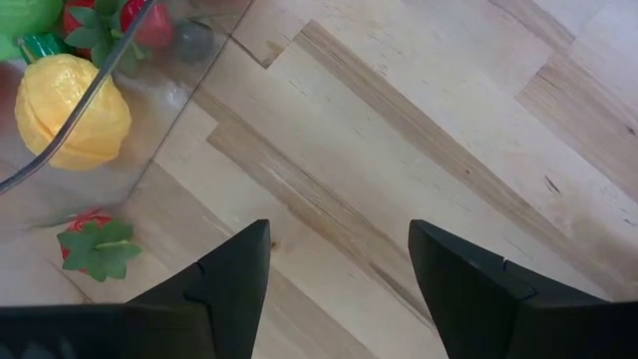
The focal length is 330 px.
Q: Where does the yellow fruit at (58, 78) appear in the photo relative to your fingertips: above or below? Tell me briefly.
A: The yellow fruit at (58, 78) appears above the fingertips in the photo.
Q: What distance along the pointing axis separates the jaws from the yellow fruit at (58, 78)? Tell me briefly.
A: About 66 millimeters along the axis.
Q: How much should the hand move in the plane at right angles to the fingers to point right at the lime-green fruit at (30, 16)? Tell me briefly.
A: Roughly 161 millimeters to the left and 76 millimeters up.
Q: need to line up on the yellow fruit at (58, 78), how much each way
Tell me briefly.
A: You'd go 136 millimeters to the left and 47 millimeters up.
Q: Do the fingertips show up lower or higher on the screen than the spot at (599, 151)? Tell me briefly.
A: The fingertips are lower in the photo.
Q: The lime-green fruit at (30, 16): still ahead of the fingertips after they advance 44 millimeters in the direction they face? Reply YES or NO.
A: YES
